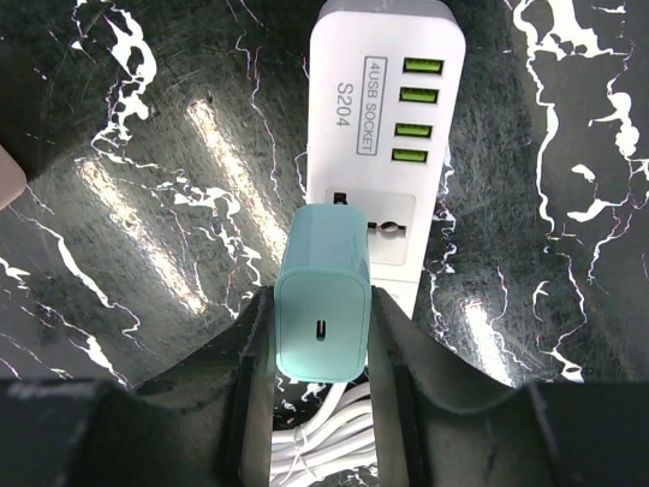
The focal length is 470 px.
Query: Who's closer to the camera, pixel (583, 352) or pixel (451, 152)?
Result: pixel (451, 152)
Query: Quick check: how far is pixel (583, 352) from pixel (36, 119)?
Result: 29.6 centimetres
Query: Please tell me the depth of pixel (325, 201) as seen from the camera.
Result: 18.1 centimetres
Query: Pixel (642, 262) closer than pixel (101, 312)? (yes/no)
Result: yes
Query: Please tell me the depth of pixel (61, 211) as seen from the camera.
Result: 23.1 centimetres
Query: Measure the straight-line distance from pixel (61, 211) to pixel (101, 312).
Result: 6.9 centimetres
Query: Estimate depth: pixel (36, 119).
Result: 20.3 centimetres
